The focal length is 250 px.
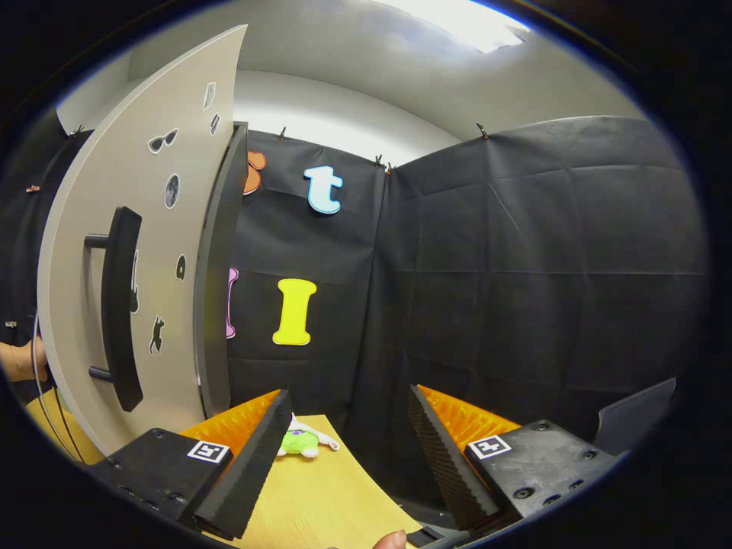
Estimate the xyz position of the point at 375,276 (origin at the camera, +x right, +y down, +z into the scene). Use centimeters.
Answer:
(4.6, 1.0, 117.2)

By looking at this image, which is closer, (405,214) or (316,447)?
(316,447)

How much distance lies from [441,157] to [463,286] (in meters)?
0.685

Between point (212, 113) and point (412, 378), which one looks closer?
point (212, 113)

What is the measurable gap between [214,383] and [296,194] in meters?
0.923

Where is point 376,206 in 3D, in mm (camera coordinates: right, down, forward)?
(59, -414, 1266)

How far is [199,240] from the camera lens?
35.6cm

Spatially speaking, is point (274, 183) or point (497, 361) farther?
point (274, 183)

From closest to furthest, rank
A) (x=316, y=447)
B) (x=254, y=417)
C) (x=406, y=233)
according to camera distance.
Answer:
1. (x=254, y=417)
2. (x=316, y=447)
3. (x=406, y=233)

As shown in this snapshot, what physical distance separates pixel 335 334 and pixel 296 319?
0.205 meters

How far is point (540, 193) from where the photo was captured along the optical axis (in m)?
0.621

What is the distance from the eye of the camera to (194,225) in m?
0.318

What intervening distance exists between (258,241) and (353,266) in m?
0.460

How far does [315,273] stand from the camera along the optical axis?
1.058 meters

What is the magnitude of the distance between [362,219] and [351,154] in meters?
0.462

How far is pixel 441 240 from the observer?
91.5 centimetres

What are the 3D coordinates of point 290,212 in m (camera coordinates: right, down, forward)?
(-0.325, -0.312, 1.008)

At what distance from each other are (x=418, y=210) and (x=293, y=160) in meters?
0.648

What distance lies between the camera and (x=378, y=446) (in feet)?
2.953

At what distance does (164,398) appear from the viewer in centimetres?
17.8

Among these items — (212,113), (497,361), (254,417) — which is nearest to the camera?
(254,417)

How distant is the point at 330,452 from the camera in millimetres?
542

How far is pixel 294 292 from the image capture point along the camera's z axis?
1005 millimetres
